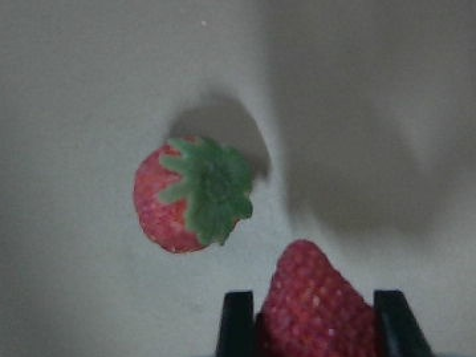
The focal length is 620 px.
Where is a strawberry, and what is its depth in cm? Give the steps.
Pixel: (192, 182)
Edges: (134, 194), (248, 194)
Size in the image = 248 - 134 = 114 px
Actual size ≈ 3.0 cm
Depth = focal length · actual size / size in the image = 620 · 3.0 / 114 = 16.3 cm
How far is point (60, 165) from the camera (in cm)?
19.1
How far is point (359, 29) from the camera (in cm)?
16.4
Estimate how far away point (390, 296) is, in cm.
15.4
